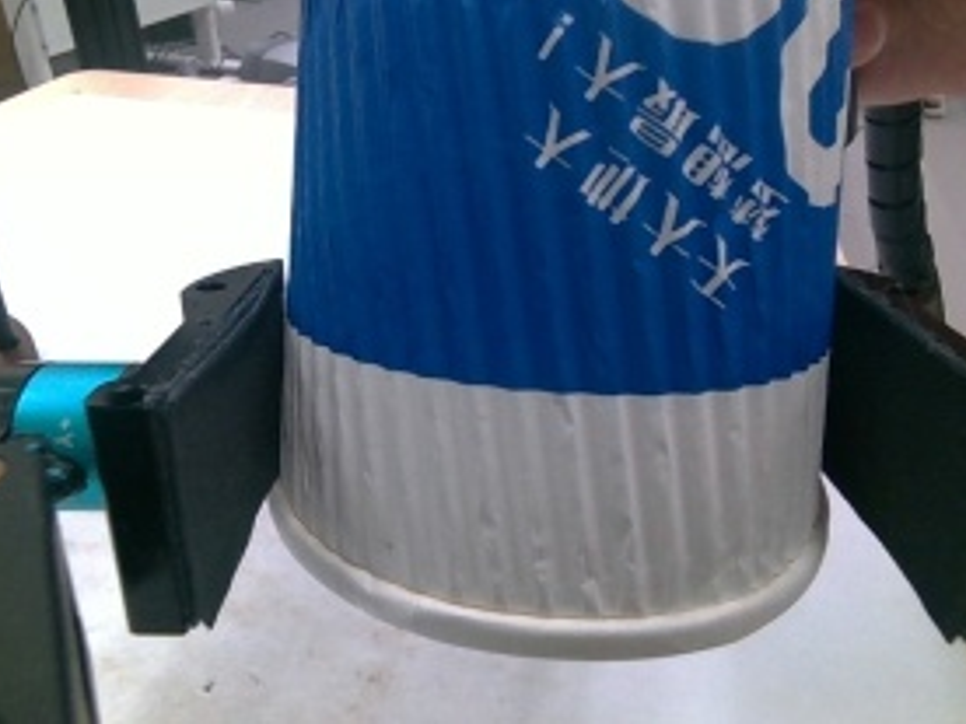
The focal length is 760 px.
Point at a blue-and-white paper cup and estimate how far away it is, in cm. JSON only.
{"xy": [575, 40], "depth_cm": 6.3}
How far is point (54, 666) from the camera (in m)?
0.045
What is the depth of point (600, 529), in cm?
7.3
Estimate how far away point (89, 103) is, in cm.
52.4
